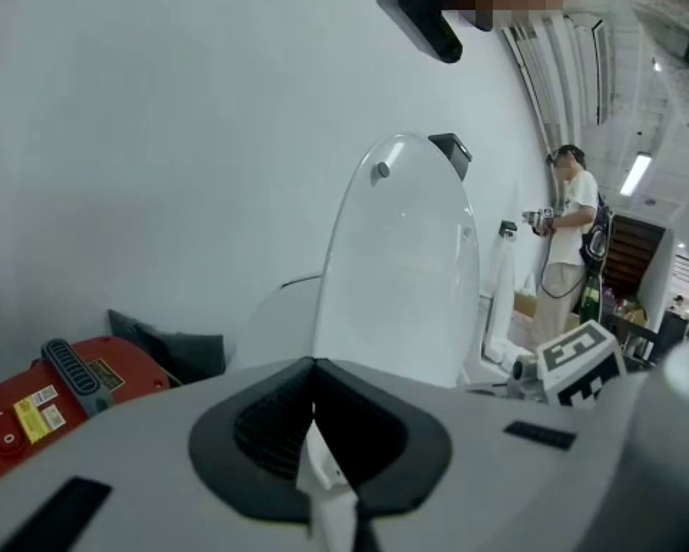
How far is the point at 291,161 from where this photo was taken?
0.45 m

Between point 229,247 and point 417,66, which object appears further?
point 417,66

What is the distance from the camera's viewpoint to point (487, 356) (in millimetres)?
732

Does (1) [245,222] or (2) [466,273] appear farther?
(1) [245,222]

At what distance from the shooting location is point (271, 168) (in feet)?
1.40

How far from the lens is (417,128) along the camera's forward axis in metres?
0.65

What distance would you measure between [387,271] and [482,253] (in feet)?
4.22

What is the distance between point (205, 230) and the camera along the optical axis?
0.38 meters

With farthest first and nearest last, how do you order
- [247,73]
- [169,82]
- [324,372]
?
[247,73]
[169,82]
[324,372]

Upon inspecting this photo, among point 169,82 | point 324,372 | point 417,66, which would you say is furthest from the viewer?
point 417,66

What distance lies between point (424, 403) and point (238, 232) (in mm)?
460

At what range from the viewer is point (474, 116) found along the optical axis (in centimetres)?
86.8

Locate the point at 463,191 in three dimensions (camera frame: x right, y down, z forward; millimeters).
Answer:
(207, -139, 340)

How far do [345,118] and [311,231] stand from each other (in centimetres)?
32.0

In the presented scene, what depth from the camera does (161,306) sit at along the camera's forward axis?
361 millimetres

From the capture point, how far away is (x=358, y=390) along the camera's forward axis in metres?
0.08

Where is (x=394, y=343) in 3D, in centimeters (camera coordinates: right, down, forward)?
(6.0, 7.9, 25.3)

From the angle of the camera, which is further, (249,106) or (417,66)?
(417,66)

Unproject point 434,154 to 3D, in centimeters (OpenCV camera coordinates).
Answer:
(13.2, -16.7, 27.2)

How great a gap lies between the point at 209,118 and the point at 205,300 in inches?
15.47

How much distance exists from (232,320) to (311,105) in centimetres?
55.7

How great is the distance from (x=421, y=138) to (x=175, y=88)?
18.19 inches

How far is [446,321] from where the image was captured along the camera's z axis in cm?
35.2
